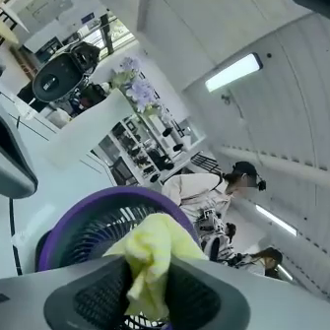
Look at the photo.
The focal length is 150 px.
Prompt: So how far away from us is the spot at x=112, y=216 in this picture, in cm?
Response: 15.1 cm

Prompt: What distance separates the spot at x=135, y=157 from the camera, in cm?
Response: 334.7 cm

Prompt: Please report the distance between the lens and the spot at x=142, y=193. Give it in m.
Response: 0.143 m

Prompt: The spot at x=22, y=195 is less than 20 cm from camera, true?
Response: yes

